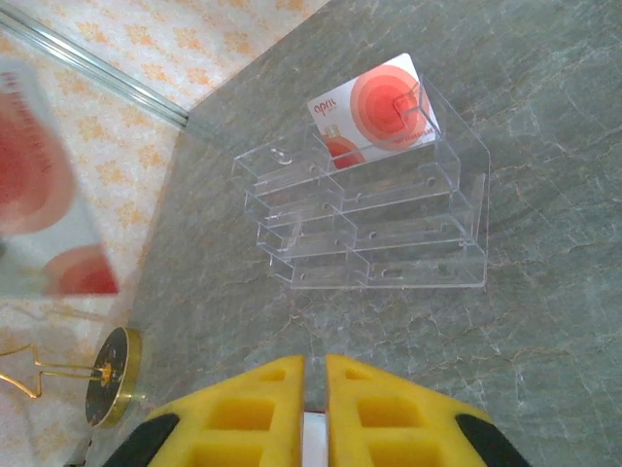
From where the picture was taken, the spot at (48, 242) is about 11.7 centimeters away.
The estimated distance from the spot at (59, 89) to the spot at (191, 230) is 42.0 centimeters.
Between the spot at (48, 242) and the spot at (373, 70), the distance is 19.8 centimeters.
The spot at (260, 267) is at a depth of 44.1 centimeters.
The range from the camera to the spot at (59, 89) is 73.3 centimeters.
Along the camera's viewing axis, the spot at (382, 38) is 42.9 centimeters out.
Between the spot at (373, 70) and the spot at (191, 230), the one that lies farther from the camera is the spot at (191, 230).
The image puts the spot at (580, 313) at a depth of 20.9 centimeters.
